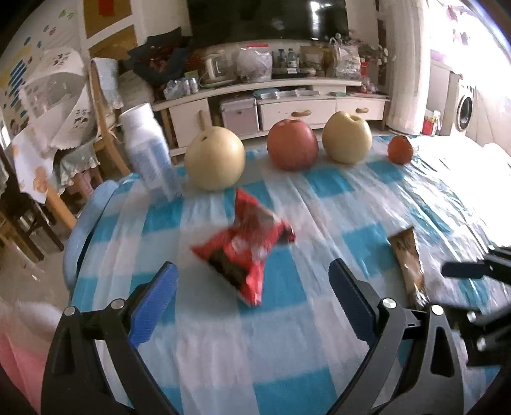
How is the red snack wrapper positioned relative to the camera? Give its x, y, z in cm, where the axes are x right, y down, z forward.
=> (-1.1, 3.3, 14.7)
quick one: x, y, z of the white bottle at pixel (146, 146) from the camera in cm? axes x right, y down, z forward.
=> (-11.8, -6.9, 18.7)
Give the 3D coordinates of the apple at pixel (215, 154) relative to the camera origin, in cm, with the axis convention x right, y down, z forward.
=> (-4.2, -6.1, 21.6)
